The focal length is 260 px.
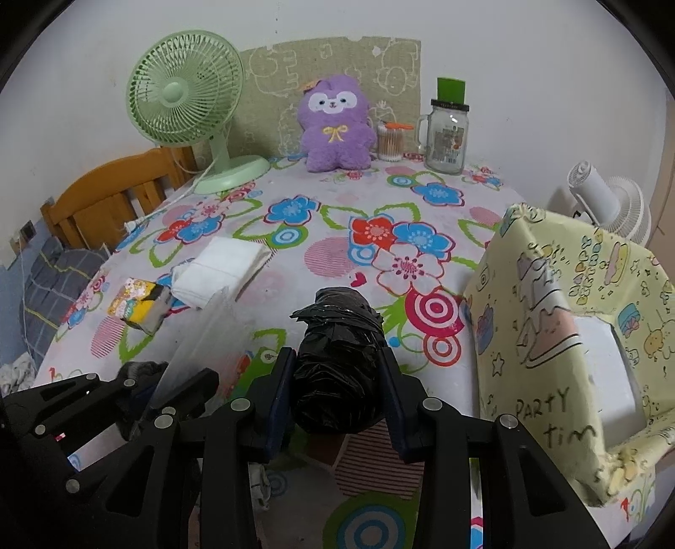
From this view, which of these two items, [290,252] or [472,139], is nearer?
[290,252]

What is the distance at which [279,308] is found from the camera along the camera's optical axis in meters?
0.217

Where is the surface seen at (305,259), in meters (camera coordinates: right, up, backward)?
(-0.031, 0.031, -0.261)

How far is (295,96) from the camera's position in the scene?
17.95 inches

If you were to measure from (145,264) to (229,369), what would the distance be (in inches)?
9.61

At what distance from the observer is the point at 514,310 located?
0.111m

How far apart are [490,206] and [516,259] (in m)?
0.283

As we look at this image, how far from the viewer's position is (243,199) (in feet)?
1.272

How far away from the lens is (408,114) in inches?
18.47

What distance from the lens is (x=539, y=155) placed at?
46.5 centimetres

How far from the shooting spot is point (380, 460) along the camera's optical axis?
5.00 inches

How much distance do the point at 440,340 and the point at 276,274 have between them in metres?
0.160

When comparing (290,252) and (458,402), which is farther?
(290,252)

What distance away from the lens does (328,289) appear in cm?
18.0

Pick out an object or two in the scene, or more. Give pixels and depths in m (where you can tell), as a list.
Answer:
- black plastic bag roll [338,351]: 0.113 m
- yellow patterned box [570,330]

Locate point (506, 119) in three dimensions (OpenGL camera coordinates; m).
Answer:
(0.414, 0.413, -0.426)

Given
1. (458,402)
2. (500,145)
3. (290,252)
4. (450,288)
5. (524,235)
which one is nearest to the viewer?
(524,235)

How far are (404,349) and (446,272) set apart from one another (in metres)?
0.098
